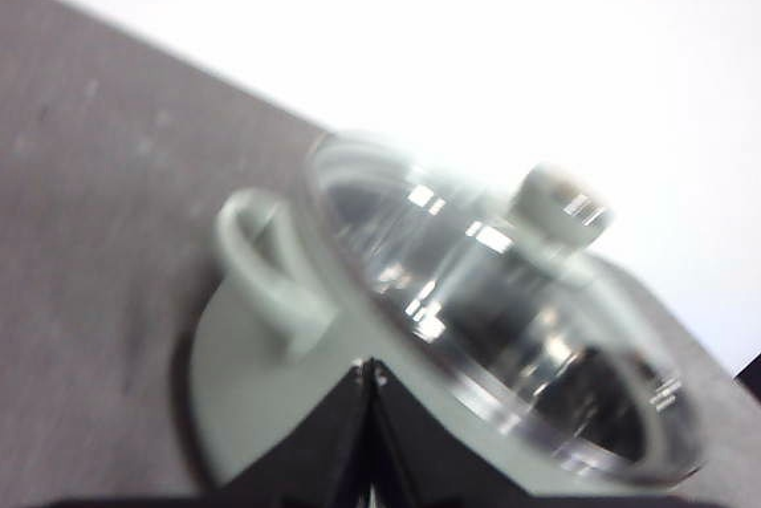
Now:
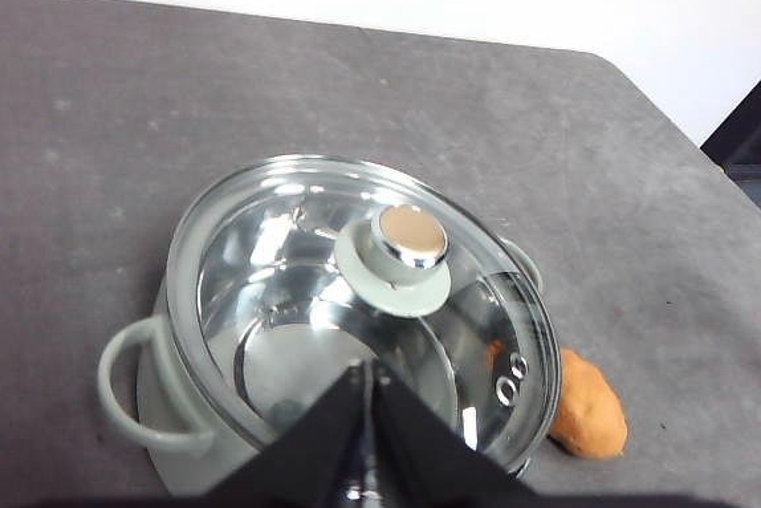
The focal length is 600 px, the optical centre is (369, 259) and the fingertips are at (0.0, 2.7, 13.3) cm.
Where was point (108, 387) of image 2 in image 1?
[228, 233]
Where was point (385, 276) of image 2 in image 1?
[543, 223]
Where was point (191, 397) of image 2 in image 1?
[319, 264]
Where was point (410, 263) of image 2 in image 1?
[571, 213]
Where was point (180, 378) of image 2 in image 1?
[307, 247]
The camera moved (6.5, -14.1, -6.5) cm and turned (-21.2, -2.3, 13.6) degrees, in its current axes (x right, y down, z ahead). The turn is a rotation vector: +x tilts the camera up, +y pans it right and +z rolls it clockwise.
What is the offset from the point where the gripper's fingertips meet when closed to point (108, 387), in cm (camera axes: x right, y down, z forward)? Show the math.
Same point in image 1: (228, 233)
Lens distortion: small
With the camera's turn undone = (228, 233) rotated by (21.2, 2.3, -13.6) degrees = (213, 35)
Disparity in y = 35 − 387 = -352 px
Pixels from centre = 35 − 259 = -224 px
Depth = (focal length × move down − pixels from centre × move ahead) / disparity = (600 × (-14.1) − (-224) × (-6.5)) / (-352) = (-8460 − 1456) / (-352) = -9916 / (-352) = 28.2 cm
Right of the camera = (x − centre x) × depth / focal length = (108 − 369) × 28.2 / 600 = -12.3 cm
Down from the camera = (y − centre y) × depth / focal length = (387 − 259) × 28.2 / 600 = 6.0 cm
From the fingertips = (right, down, depth) − fingertips = (-12.3, 6.0, 28.2) − (0.0, 2.7, 13.3) = (-12.3, 3.3, 14.9) cm
Between the fingers? no
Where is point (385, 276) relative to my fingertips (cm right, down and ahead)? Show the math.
Same point in image 1: (543, 223)
Lens distortion: small
With the camera's turn undone = (543, 223) rotated by (21.2, 2.3, -13.6) degrees = (547, -67)
Disparity in y = -67 − 276 = -343 px
Pixels from centre = -67 − 259 = -326 px
Depth = (focal length × move down − pixels from centre × move ahead) / disparity = (600 × (-14.1) − (-326) × (-6.5)) / (-343) = (-8460 − 2119) / (-343) = -10579 / (-343) = 30.8 cm
Right of the camera = (x − centre x) × depth / focal length = (385 − 369) × 30.8 / 600 = 0.8 cm
Down from the camera = (y − centre y) × depth / focal length = (276 − 259) × 30.8 / 600 = 0.9 cm
From the fingertips = (right, down, depth) − fingertips = (0.8, 0.9, 30.8) − (0.0, 2.7, 13.3) = (0.8, -1.8, 17.5) cm
Between the fingers? no
